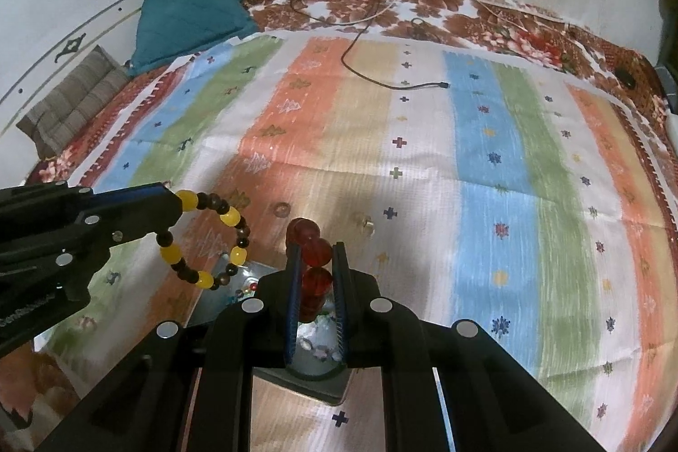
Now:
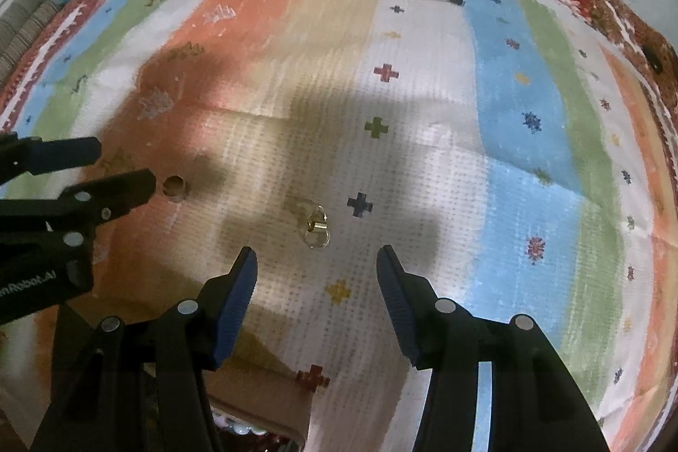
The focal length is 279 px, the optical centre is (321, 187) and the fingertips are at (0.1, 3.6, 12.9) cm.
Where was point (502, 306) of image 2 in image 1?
[482, 266]
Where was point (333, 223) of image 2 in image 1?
[376, 224]
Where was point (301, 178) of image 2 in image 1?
[356, 203]
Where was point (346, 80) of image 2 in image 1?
[376, 150]
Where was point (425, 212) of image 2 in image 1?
[426, 214]
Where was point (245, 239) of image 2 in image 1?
[327, 238]
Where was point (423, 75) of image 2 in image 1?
[421, 141]
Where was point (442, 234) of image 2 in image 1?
[438, 226]
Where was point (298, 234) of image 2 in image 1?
[357, 231]
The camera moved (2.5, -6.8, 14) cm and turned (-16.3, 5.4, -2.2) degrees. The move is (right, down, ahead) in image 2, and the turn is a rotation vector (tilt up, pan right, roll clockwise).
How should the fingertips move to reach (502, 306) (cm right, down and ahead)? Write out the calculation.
Same point in image 1: (482, 266)
Lens distortion: too large to triangulate
Depth by eye ≈ 14.5 cm
Right of the camera ≈ 12.2 cm
Down from the camera ≈ 8.0 cm
Offset = (right, down, depth) − fingertips = (12.2, 8.0, 14.5) − (0.1, 3.6, 12.9) = (12.1, 4.4, 1.6) cm
Would closing now pinch that exact spot? no
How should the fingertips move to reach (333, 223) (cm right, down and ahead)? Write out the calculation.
Same point in image 1: (376, 224)
Lens distortion: small
Without the rotation = (376, 224) rotated by (16.3, -5.4, 2.2) degrees = (349, 146)
Disparity in y = 146 − 223 = -77 px
Pixels from centre = 146 − 187 = -41 px
Depth = (focal length × move down − pixels from centre × move ahead) ÷ disparity = (279 × (-6.8) − (-41) × 14) ÷ (-77) = (-1897.2 − (-574)) ÷ (-77) = -1323.2 ÷ (-77) = 17.2 cm
Right of the camera = (x − centre x) × depth ÷ focal length = (333 − 321) × 17.2 ÷ 279 = 0.7 cm
Down from the camera = (y − centre y) × depth ÷ focal length = (223 − 187) × 17.2 ÷ 279 = 2.2 cm
Offset = (right, down, depth) − fingertips = (0.7, 2.2, 17.2) − (0.1, 3.6, 12.9) = (0.6, -1.4, 4.3) cm
Would closing now pinch that exact spot? no
